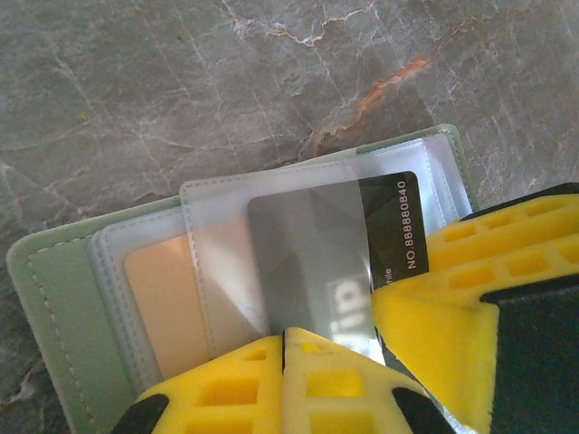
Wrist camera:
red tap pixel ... not in this picture
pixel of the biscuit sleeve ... no biscuit sleeve in this image
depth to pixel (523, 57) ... 7.9 inches
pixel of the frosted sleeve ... (222, 262)
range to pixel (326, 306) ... 4.0 inches
